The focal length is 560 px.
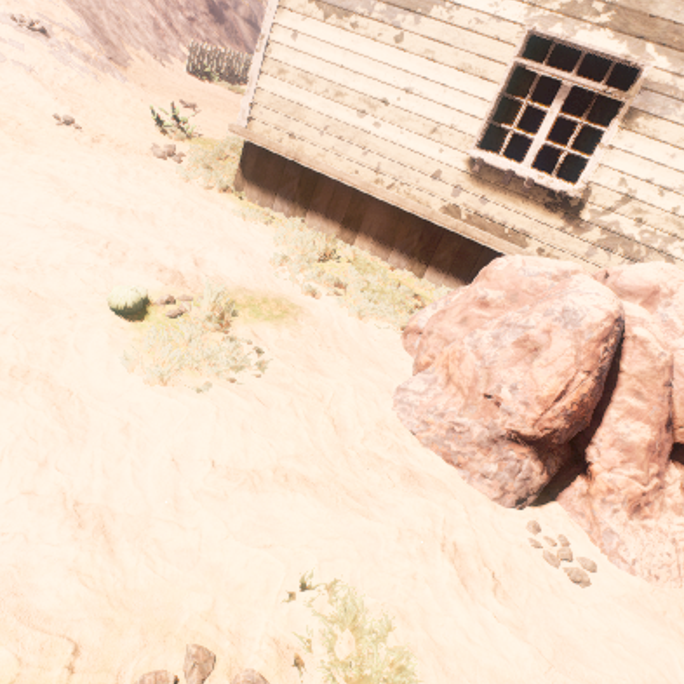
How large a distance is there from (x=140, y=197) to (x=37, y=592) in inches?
229

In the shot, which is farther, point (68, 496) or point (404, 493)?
point (404, 493)

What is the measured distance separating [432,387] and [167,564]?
9.23 ft

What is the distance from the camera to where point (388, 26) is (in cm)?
706

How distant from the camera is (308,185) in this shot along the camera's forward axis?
8.27 metres

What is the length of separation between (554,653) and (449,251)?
5.39 meters

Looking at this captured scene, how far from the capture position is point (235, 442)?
395cm

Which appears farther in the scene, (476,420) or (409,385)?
(409,385)

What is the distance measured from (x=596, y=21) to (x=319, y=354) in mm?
4791

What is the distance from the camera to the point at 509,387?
4.49m

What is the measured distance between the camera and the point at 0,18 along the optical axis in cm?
1001

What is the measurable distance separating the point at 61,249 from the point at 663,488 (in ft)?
19.0

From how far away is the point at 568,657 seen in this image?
3501 mm

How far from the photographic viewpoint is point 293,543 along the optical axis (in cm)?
341

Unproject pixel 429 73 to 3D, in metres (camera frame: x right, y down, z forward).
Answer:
(1.07, -3.38, 7.08)

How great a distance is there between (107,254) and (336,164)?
3.67 meters

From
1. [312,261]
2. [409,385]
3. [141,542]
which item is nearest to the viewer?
[141,542]

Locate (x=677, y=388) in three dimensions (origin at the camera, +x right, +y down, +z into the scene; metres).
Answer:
(2.74, 0.38, 4.90)

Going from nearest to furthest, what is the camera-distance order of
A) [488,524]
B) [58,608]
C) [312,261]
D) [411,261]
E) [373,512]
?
[58,608]
[373,512]
[488,524]
[312,261]
[411,261]

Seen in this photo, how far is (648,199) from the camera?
6.75 m

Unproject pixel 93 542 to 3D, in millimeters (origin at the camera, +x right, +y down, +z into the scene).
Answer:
(-1341, 1072, 2895)

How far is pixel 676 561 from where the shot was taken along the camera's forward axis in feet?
14.9

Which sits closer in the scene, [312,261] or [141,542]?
[141,542]
